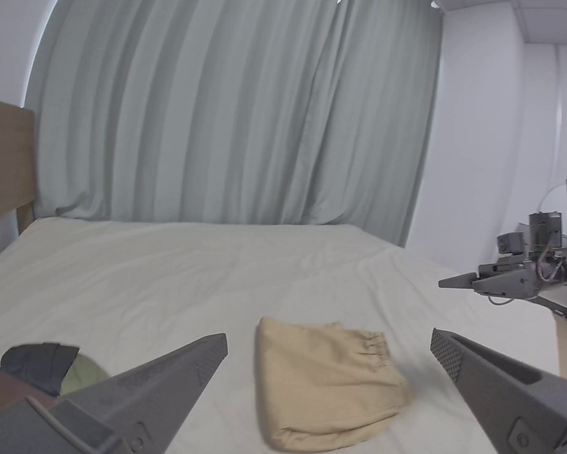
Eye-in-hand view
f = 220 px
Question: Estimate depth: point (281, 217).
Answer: Approx. 139.7 cm.

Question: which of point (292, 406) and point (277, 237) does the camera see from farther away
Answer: Point (277, 237).

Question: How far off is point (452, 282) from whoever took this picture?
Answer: Approx. 27.2 cm.

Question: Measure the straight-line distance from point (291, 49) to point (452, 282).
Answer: Approx. 137.7 cm.

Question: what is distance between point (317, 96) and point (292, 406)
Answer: Approx. 140.2 cm.

